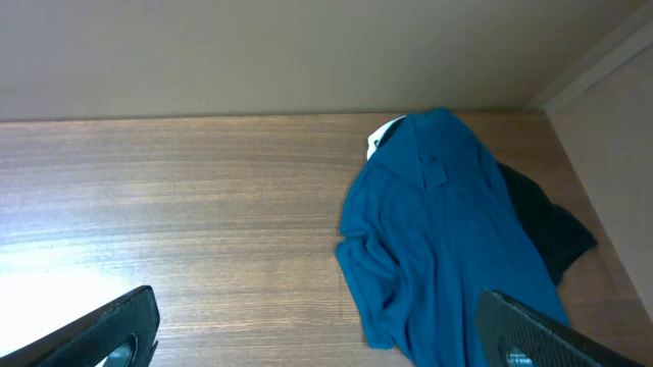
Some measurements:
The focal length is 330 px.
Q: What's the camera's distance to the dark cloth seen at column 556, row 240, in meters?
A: 0.556 m
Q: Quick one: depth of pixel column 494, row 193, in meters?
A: 0.574 m
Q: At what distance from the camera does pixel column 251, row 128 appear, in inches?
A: 24.8 in
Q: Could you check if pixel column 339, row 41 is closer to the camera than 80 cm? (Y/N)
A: Y
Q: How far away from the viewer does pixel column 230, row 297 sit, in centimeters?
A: 48.6 cm
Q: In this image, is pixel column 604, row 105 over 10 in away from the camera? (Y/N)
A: Y
